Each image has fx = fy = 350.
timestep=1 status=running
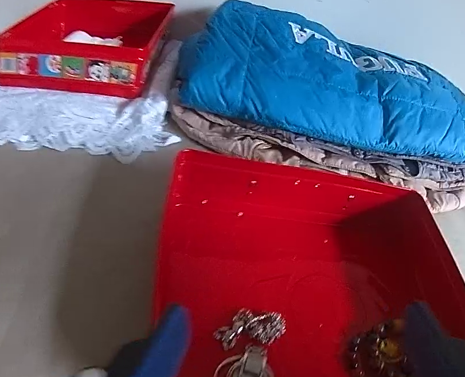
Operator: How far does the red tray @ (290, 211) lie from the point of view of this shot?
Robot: 35.0cm.
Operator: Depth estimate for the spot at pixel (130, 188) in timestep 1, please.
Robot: 34.2cm.
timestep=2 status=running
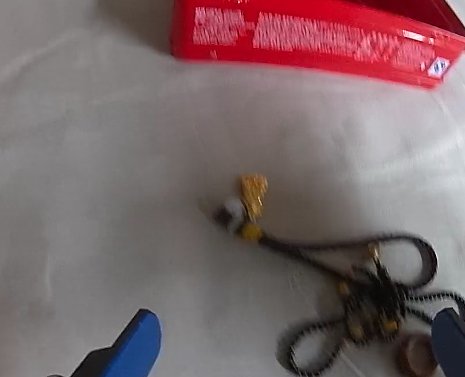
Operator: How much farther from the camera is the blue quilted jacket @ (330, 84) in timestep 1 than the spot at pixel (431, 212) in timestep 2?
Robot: 18.4cm.
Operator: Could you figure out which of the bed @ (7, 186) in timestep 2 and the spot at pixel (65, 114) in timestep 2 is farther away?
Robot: The spot at pixel (65, 114) in timestep 2.
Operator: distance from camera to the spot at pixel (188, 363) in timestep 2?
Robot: 15.5cm.
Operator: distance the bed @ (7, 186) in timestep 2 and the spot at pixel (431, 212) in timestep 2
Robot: 28.1cm.
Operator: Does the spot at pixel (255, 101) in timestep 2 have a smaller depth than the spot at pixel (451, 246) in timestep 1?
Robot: Yes.
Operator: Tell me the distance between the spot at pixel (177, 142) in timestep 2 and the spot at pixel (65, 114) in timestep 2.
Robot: 8.4cm.
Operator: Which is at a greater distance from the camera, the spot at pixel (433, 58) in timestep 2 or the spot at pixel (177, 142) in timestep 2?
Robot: The spot at pixel (433, 58) in timestep 2.
